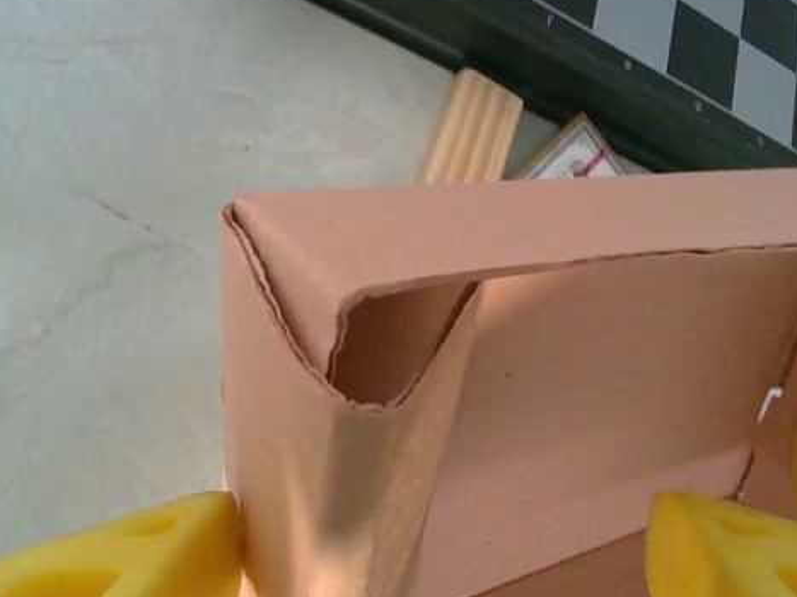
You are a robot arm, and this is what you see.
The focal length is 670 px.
Relative to the gripper's fingertips, the chessboard @ x=702, y=9 is positioned 12 cm right, 5 cm up and 25 cm forward.
Measured from the camera, the paper box @ x=506, y=420 is 14 cm away.
